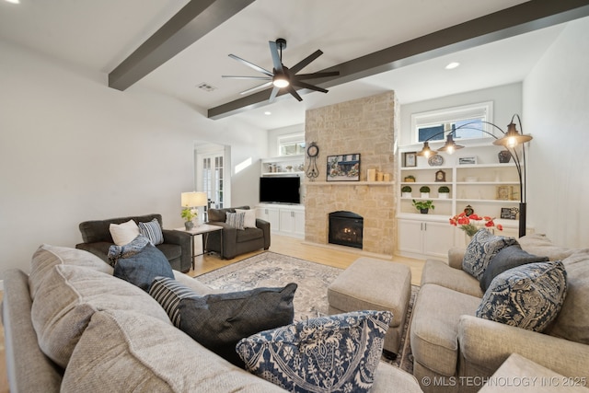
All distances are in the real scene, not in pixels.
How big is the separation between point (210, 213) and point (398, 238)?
3532 millimetres

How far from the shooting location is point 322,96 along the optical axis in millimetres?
4188

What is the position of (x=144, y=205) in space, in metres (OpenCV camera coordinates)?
(-2.70, 0.17, 4.06)

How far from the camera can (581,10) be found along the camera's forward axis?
1.85 metres

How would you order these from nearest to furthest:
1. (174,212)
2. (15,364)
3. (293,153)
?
(15,364)
(174,212)
(293,153)

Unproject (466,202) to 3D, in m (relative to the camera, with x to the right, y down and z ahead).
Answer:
(3.01, 0.10, 3.96)

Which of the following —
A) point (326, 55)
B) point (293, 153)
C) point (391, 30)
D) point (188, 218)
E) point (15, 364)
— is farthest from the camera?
point (293, 153)

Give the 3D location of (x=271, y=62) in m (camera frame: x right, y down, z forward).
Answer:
(-0.33, -1.89, 3.18)

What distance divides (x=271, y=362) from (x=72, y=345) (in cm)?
54

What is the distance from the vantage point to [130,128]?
3857 millimetres

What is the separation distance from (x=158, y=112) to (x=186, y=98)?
0.60 meters

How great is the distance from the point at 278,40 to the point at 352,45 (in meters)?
0.88

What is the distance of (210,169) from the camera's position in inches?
248

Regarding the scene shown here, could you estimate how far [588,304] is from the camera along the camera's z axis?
103cm

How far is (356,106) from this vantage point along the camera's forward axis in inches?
171

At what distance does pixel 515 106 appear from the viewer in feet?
11.8

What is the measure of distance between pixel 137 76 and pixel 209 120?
1.91m

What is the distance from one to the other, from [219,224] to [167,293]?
3.19m

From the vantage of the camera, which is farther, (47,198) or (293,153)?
(293,153)

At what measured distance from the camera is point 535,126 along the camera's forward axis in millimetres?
3064

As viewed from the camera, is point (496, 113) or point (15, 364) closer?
point (15, 364)

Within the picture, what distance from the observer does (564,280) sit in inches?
43.4
